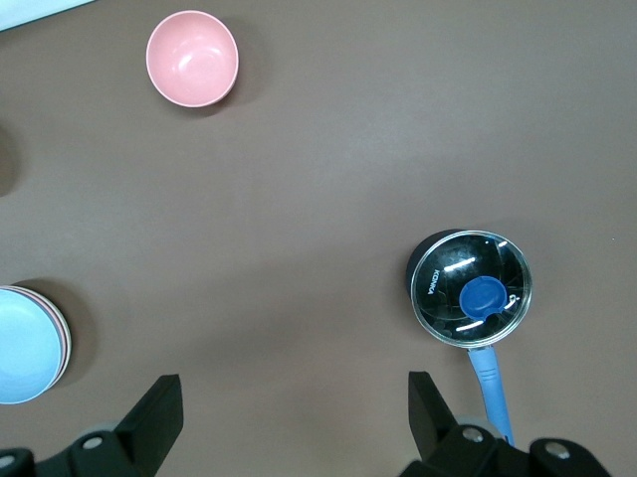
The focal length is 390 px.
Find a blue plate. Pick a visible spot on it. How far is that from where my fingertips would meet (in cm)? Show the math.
Where the fingertips would meet: at (295, 380), depth ≈ 16.4 cm
Blue plate: at (26, 346), depth ≈ 63.4 cm
Forward = object depth − fingertip depth = 63.4 − 16.4 = 47.0 cm
Right of the fingertips ≈ -47.9 cm
Down from the fingertips ≈ 11.7 cm
Straight-line distance = √(forward² + right² + down²) = √(47.0² + (-47.9)² + 11.7²) = 68.1 cm
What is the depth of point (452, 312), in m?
0.533
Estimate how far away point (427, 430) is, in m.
0.121
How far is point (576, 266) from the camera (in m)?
0.609
